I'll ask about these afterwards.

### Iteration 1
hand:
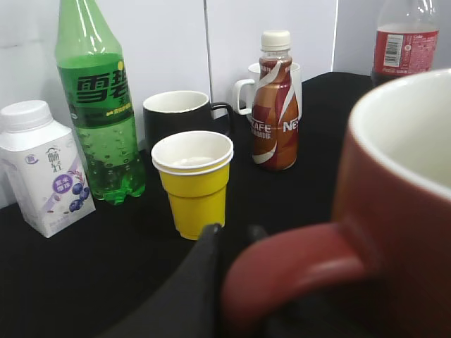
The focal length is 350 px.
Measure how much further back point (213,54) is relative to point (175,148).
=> Around 8.6 in.
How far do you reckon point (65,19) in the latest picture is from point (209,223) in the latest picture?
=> Around 8.9 in.
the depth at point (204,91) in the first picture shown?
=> Around 22.2 in.

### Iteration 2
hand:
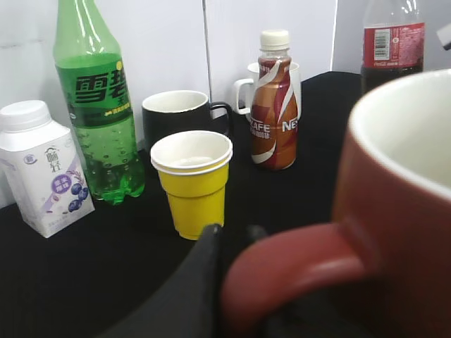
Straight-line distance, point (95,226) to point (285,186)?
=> Around 8.2 in.
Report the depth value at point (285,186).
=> Around 15.7 in.
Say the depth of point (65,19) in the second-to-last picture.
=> Around 12.4 in.
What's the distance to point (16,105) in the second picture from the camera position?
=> Around 12.7 in.
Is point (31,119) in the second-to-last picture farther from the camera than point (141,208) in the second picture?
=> No.
